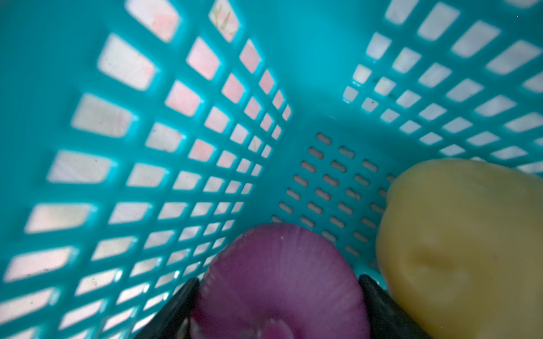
Prompt: If a sheet were pulled sideways across the picture so it covered the yellow potato before the purple onion, which side would it come from, left or right?
Response: right

Prompt: The yellow potato would fall on which page of a book spread, left or right, if the image is printed as-is?
Response: right

